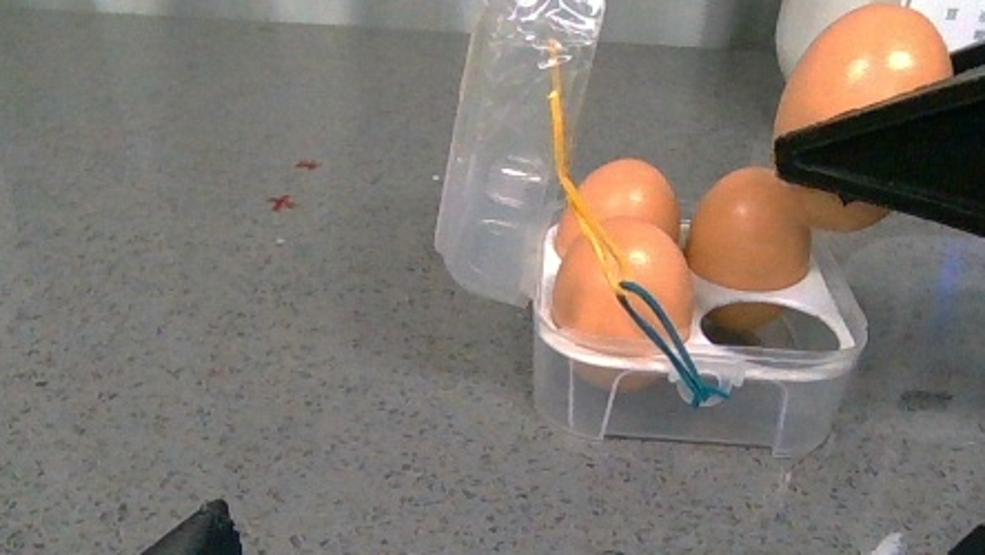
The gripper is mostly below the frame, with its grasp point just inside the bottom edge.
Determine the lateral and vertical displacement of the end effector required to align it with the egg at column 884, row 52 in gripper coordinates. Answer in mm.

right 86, up 22

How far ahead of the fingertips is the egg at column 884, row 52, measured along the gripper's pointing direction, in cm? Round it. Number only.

16

